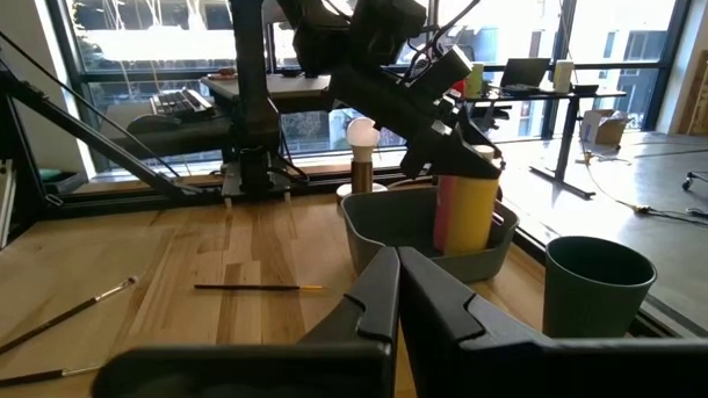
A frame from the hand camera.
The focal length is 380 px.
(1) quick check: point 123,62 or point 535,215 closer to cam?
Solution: Point 535,215.
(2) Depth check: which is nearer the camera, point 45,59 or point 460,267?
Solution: Point 460,267.
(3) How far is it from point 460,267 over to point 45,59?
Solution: Approximately 3.60m.
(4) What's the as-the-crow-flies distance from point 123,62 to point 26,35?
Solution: Approximately 0.60m.
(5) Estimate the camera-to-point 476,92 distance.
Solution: Approximately 2.34m.
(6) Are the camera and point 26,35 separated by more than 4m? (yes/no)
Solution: No.
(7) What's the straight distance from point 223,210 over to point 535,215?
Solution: Approximately 2.37m.
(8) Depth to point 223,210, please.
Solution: Approximately 0.67m.
